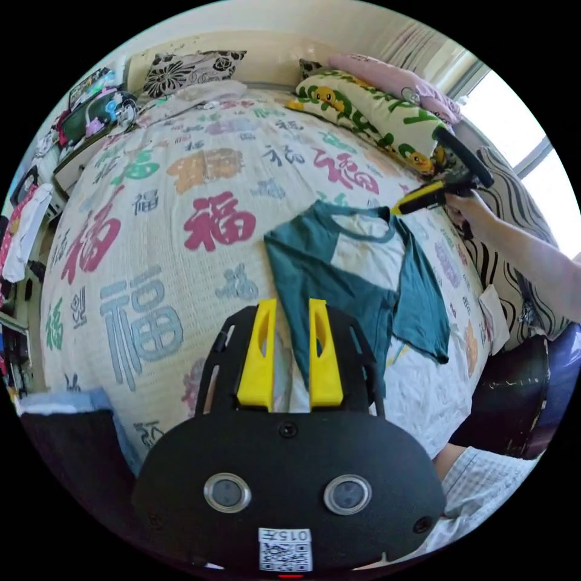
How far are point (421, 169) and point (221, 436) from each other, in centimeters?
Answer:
approx. 110.7 centimeters
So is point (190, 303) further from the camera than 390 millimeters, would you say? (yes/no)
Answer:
no
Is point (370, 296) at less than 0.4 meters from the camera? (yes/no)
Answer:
yes
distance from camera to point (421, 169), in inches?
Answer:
approx. 22.4 inches
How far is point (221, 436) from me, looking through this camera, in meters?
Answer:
approx. 0.042 meters
